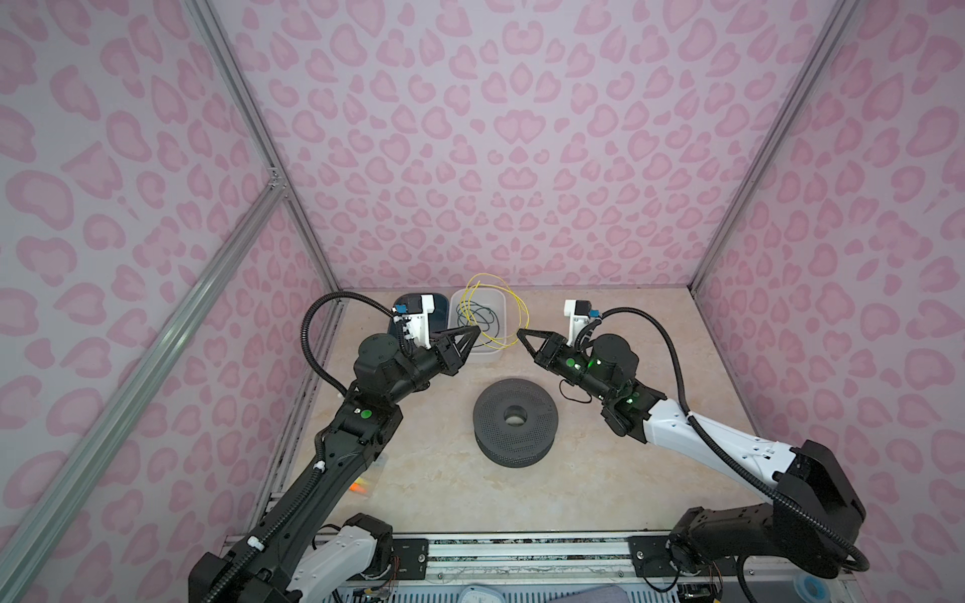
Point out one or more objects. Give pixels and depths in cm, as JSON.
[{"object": "dark grey spool", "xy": [527, 444], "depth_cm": 83.3}, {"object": "diagonal aluminium frame bar", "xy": [255, 211], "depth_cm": 84.7}]
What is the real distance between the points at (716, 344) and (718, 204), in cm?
41.0
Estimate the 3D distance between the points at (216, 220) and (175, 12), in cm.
35.5
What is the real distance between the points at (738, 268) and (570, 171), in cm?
55.3
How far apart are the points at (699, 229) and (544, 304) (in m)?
0.50
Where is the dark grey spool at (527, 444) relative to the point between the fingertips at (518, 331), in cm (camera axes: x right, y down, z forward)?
2.5, 25.3, 9.4
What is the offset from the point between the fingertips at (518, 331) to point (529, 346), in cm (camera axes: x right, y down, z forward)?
1.8, 2.9, -2.7
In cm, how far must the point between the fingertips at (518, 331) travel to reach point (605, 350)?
20.2
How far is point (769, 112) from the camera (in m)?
0.86
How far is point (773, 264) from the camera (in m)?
0.94
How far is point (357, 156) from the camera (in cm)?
93.1
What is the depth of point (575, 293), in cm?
122.8
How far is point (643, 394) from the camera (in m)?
0.61
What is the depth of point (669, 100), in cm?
84.5
